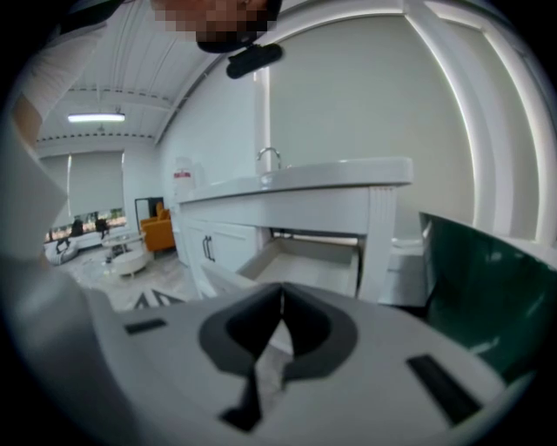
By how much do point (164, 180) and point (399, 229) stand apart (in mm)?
4151

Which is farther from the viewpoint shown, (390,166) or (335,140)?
(335,140)

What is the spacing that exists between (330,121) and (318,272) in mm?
957

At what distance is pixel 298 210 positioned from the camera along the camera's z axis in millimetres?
305

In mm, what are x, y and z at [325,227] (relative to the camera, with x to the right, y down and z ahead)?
(97, 15, 278)

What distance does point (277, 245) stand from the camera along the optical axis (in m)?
0.435

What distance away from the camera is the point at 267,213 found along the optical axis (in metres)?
0.354

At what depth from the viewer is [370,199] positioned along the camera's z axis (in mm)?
221

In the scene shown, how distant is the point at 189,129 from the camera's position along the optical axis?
59.84 inches

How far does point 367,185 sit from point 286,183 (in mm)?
172

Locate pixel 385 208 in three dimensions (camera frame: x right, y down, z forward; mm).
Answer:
(194, -23, 208)

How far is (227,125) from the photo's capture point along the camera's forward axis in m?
1.055

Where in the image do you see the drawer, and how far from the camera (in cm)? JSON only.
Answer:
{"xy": [305, 266], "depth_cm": 36.8}

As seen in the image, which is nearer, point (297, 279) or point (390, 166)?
point (390, 166)

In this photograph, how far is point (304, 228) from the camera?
0.305 meters

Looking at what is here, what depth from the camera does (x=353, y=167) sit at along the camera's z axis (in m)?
0.223

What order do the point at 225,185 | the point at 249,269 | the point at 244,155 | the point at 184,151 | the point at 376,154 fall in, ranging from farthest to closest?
the point at 184,151 → the point at 244,155 → the point at 376,154 → the point at 225,185 → the point at 249,269

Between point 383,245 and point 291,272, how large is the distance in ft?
0.786
